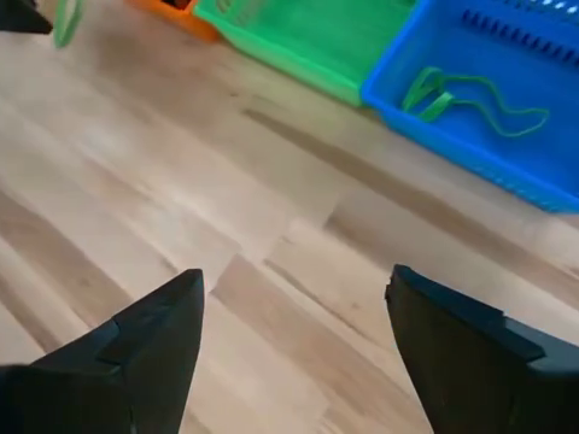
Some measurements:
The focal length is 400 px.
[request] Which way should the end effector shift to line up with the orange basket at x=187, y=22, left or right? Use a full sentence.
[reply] The side of the gripper that the orange basket at x=187, y=22 is on is the left.
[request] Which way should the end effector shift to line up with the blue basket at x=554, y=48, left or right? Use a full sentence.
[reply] The side of the gripper that the blue basket at x=554, y=48 is on is the right.
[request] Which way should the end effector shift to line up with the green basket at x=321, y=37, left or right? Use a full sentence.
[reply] The side of the gripper that the green basket at x=321, y=37 is on is the right.
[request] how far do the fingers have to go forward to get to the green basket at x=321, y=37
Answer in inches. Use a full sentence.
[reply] The forward offset of the green basket at x=321, y=37 from the gripper's fingertips along the gripper's axis is 10.0 in.
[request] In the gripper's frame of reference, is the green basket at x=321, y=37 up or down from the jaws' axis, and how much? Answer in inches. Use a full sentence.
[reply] The TCP, moving up or down in the gripper frame to center on the green basket at x=321, y=37, needs to go 3.2 in up.
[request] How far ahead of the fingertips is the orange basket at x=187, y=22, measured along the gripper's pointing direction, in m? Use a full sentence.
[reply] The along-axis distance from the fingertips to the orange basket at x=187, y=22 works out to 0.253 m.
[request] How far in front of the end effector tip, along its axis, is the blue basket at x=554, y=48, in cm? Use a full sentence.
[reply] The gripper's remaining advance to be level with the blue basket at x=554, y=48 is 18.1 cm.
